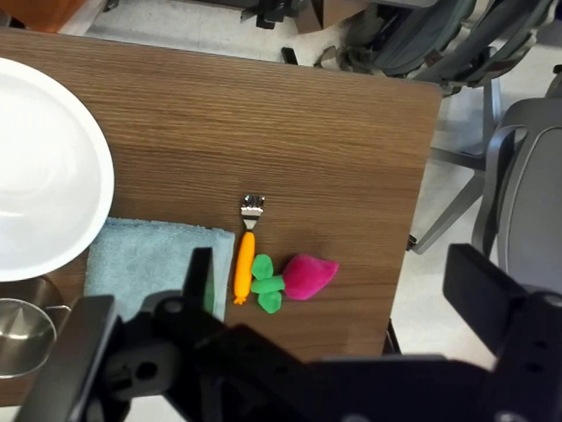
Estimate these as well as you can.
point (246, 275) depth (from camera) (millimetres): 537
the pink-and-green plush toy located at (307, 277) range from camera (millimetres): 530
the silver pot located at (6, 336) to the pink-and-green plush toy located at (307, 277) straight line (millimetres): 357
